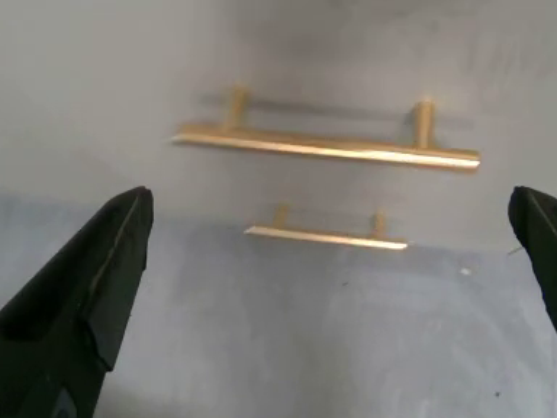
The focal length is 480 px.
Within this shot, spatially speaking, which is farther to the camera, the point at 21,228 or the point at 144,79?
the point at 21,228

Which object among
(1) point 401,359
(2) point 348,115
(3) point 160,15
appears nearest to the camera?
(3) point 160,15

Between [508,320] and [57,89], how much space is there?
554 millimetres

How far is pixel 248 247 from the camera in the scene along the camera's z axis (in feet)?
2.125

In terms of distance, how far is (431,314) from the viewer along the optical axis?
1.948ft

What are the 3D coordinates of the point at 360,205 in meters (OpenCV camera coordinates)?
(0.066, -0.003, 0.381)

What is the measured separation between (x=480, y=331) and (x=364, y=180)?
360 millimetres

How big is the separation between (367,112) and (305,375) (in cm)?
44.2

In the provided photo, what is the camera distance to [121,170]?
39.1 centimetres

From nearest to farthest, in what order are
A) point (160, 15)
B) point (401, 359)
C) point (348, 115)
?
1. point (160, 15)
2. point (348, 115)
3. point (401, 359)

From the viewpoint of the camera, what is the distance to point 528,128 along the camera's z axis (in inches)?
9.03

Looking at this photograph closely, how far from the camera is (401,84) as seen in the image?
0.693ft

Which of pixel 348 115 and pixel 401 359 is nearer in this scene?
pixel 348 115

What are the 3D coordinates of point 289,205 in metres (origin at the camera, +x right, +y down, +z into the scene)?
(0.009, -0.003, 0.409)

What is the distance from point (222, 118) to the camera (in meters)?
0.267

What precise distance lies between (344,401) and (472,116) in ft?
1.490

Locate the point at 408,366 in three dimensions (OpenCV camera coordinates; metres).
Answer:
(0.161, 0.195, 0.583)

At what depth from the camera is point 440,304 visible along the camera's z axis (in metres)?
0.595

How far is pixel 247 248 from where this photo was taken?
64.7cm

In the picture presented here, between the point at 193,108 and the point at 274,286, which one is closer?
the point at 193,108

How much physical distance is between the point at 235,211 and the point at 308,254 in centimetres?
20.1

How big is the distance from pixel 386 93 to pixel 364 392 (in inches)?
18.19

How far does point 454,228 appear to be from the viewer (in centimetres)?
41.2
